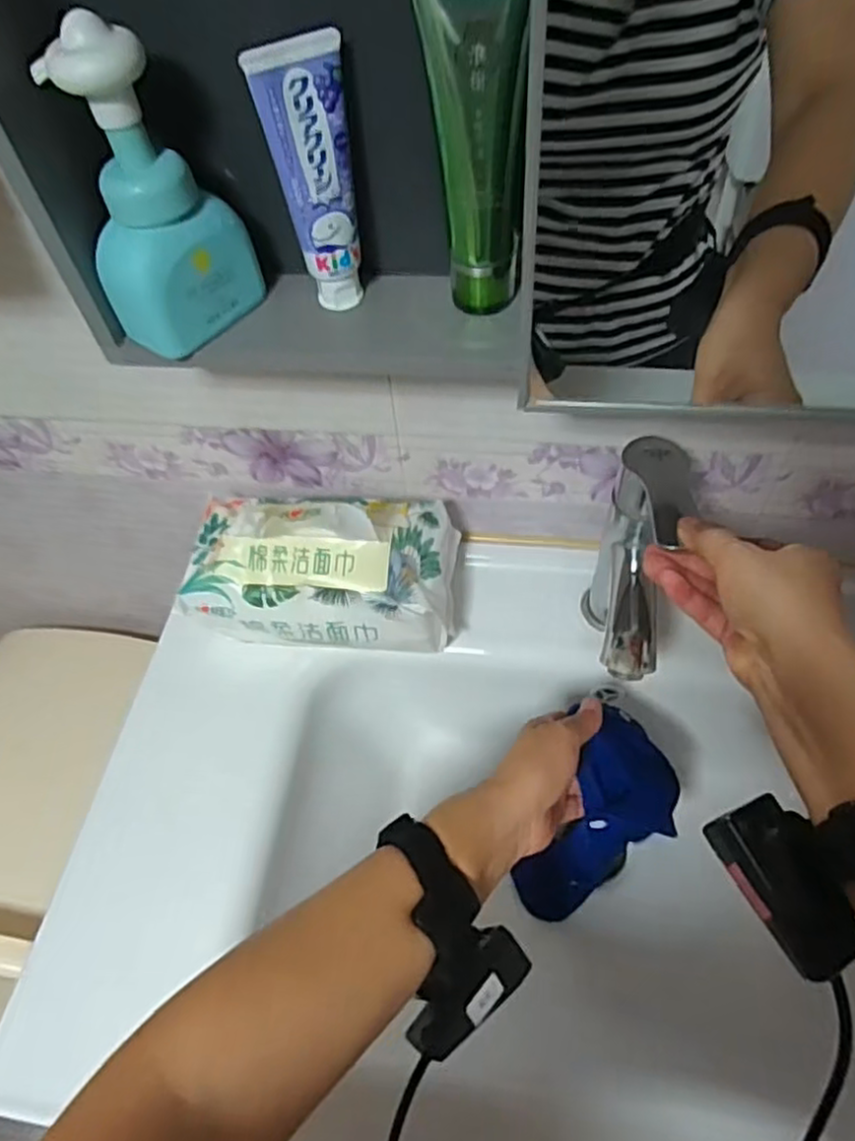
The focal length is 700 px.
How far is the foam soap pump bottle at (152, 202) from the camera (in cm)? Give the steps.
Endpoints: (65, 15), (224, 333)
Actual size ≈ 18.7 cm
Apparent size = sqrt((224 - 65)^2 + (333 - 15)^2) = 356 px
Distance from the camera = focal length * actual size / apparent size = 700 * 18.7 / 356 = 36.8 cm
